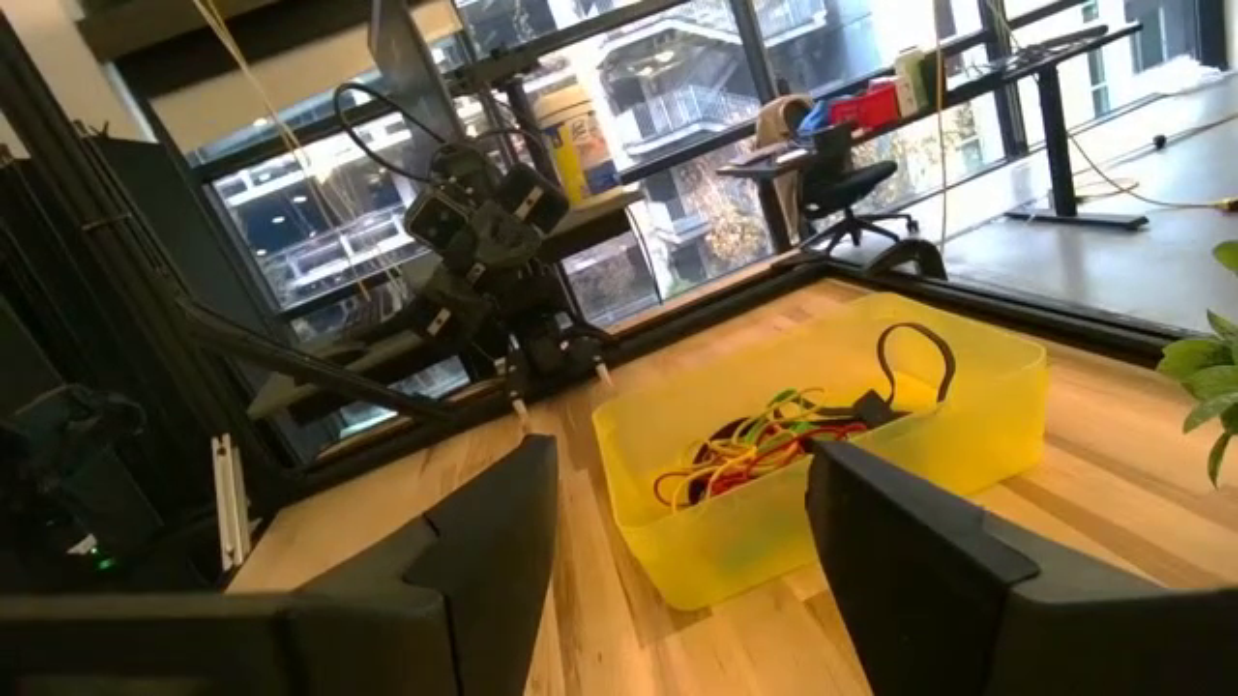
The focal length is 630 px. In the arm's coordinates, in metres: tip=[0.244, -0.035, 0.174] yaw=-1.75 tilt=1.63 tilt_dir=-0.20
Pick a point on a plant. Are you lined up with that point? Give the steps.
Plant: pixel (1202, 358)
Spot straight below the gripper: below the image
Gap right in the image: about 0.213 m
Gap up in the image: about 0.165 m
Image right, in the arm's axes = (cos(yaw), sin(yaw)) = (cos(-1.75), sin(-1.75)) = (-0.178, -0.984)
Image up, in the arm's axes = (-sin(yaw), cos(yaw)) = (0.984, -0.178)
Move = gap right * image right + gap up * image up = 0.213 * (-0.178, -0.984) + 0.165 * (0.984, -0.178) = (0.124, -0.239) m
Target = tip + move = (0.244, -0.035) + (0.124, -0.239) = (0.368, -0.274) m
Distance to move = sqrt(0.124^2 + (-0.239)^2) = 0.269 m
Lined up (within 0.02 m)? 0.269 >= 0.02, so no
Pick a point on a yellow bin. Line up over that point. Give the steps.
Yellow bin: pixel (720, 548)
Spot straight below the gripper: below the image
Gap right in the image: about -0.019 m
Gap up in the image: about 0.185 m
Image right, in the arm's axes = (cos(yaw), sin(yaw)) = (cos(-1.75), sin(-1.75)) = (-0.178, -0.984)
Image up, in the arm's axes = (-sin(yaw), cos(yaw)) = (0.984, -0.178)
Move = gap right * image right + gap up * image up = -0.019 * (-0.178, -0.984) + 0.185 * (0.984, -0.178) = (0.185, -0.014) m
Target = tip + move = (0.244, -0.035) + (0.185, -0.014) = (0.429, -0.049) m
Distance to move = sqrt(0.185^2 + (-0.014)^2) = 0.186 m
Lined up before moving (within 0.02 m)? 0.186 >= 0.02, so no
